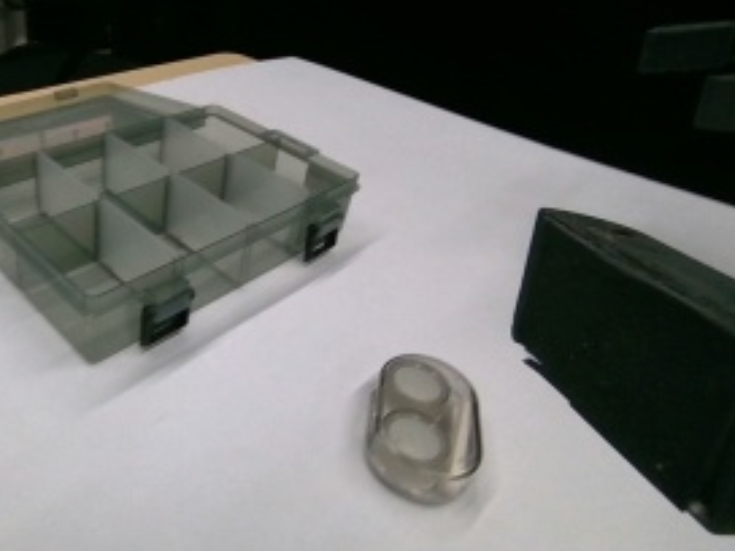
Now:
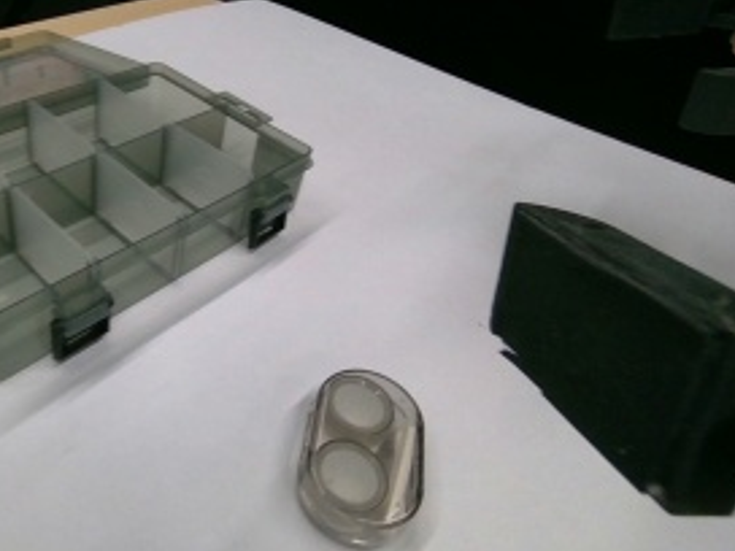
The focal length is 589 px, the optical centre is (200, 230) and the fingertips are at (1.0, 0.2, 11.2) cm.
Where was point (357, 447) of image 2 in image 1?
[420, 416]
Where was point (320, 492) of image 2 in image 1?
[390, 451]
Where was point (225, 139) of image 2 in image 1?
[277, 168]
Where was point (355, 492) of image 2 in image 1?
[421, 451]
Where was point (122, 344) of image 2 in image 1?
[199, 336]
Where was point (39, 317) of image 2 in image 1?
[128, 305]
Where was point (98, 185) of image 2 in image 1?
[170, 203]
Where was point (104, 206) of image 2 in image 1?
[173, 223]
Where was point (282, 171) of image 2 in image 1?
[333, 192]
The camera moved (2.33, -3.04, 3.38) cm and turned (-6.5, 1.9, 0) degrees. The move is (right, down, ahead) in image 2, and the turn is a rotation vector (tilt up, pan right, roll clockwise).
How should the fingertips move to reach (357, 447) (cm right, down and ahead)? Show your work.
Same point in image 1: (420, 416)
Lens distortion: small
With the camera's turn undone = (420, 416) rotated by (6.5, -1.9, 0) degrees = (392, 343)
Shift in y = 343 - 447 = -104 px
Pixels from centre = 343 - 230 = 113 px
Depth = (focal length · move down - pixels from centre · move ahead) / shift = (589 · (-3.04) - 113 · 3.38) / (-104) = (-1790.56 - 381.94) / (-104) = -2172.5 / (-104) = 20.9 cm
Right of the camera = (x - centre x) · depth / focal length = (357 - 200) · 20.9 / 589 = 5.6 cm
Down from the camera = (y - centre y) · depth / focal length = (447 - 230) · 20.9 / 589 = 7.7 cm
From the fingertips = (right, down, depth) - fingertips = (5.6, 7.7, 20.9) - (1.0, 0.2, 11.2) = (4.6, 7.5, 9.7) cm
If I closed now, would that point be between the fingertips? no
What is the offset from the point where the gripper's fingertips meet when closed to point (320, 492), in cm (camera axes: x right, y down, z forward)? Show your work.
Same point in image 1: (390, 451)
Lens distortion: small
With the camera's turn undone = (390, 451) rotated by (6.5, -1.9, 0) degrees = (362, 376)
Shift in y = 376 - 492 = -116 px
Pixels from centre = 376 - 230 = 146 px
Depth = (focal length · move down - pixels from centre · move ahead) / shift = (589 · (-3.04) - 146 · 3.38) / (-116) = (-1790.56 - 493.48) / (-116) = -2284.04 / (-116) = 19.7 cm
Right of the camera = (x - centre x) · depth / focal length = (320 - 200) · 19.7 / 589 = 4.0 cm
Down from the camera = (y - centre y) · depth / focal length = (492 - 230) · 19.7 / 589 = 8.8 cm
From the fingertips = (right, down, depth) - fingertips = (4.0, 8.8, 19.7) - (1.0, 0.2, 11.2) = (3.0, 8.6, 8.5) cm
If I closed now, would that point be between the fingertips? no
